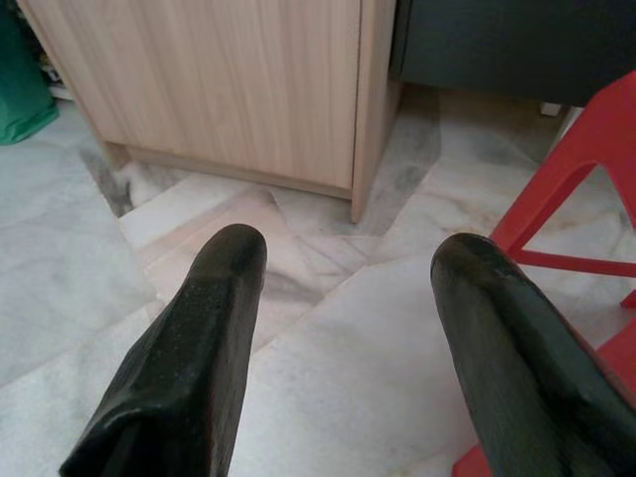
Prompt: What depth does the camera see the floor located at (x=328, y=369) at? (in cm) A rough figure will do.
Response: roughly 62 cm

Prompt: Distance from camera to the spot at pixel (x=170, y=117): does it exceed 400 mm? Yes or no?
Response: yes

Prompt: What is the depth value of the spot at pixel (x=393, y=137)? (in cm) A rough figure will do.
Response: roughly 97 cm

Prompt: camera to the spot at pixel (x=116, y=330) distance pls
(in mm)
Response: roughly 673 mm

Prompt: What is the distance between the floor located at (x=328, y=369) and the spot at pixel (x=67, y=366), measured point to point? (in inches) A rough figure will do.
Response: roughly 16 in

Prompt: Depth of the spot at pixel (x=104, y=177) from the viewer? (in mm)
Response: roughly 899 mm

